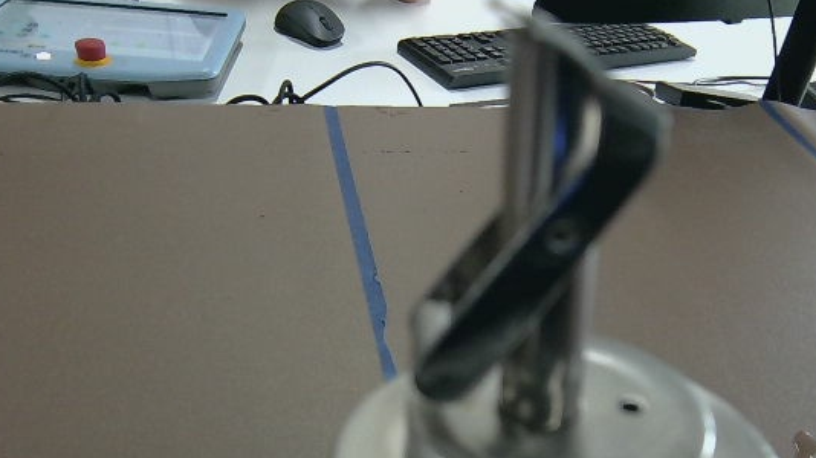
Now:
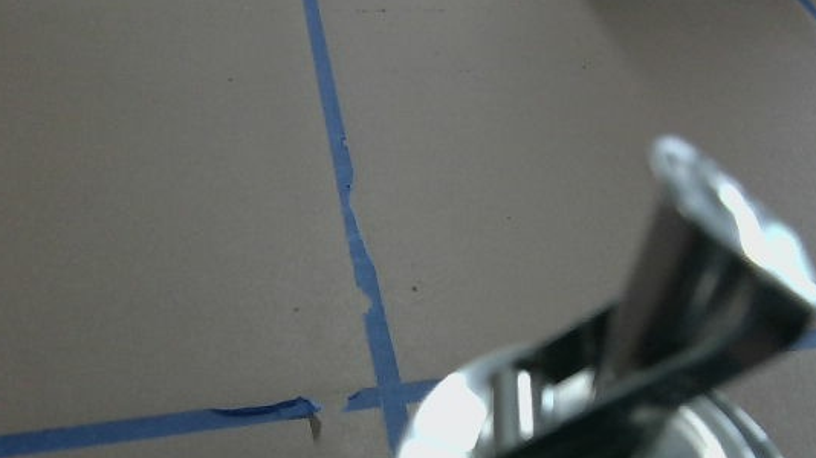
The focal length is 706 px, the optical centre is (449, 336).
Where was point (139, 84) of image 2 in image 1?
[172, 221]
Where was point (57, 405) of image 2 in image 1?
out of view
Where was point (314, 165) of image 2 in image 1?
[347, 301]
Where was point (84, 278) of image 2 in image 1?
[114, 420]
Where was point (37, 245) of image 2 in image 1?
[65, 384]
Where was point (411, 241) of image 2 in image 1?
hidden
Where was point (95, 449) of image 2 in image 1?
out of view
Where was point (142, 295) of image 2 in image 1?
[174, 437]
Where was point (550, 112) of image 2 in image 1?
hidden
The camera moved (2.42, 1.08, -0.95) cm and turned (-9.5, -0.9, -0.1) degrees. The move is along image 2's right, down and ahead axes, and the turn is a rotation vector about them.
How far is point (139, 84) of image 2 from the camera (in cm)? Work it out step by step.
In image 1: (172, 221)
Lens distortion: small
Corrected for the turn = (172, 221) rotated by (9.5, 0.9, 0.1) degrees = (174, 97)
Parallax in x = 174 - 139 = 35 px
Pixels from centre = 174 - 449 = -275 px
Depth = (focal length * move right - pixels from centre * move ahead) / parallax = (706 * 2.42 - (-275) * (-0.95)) / 35 = (1708.52 - 261.25) / 35 = 1447.27 / 35 = 41.4 cm
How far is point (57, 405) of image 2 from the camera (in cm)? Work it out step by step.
In image 1: out of view, so can't triangulate
Depth by eye: about 27.1 cm
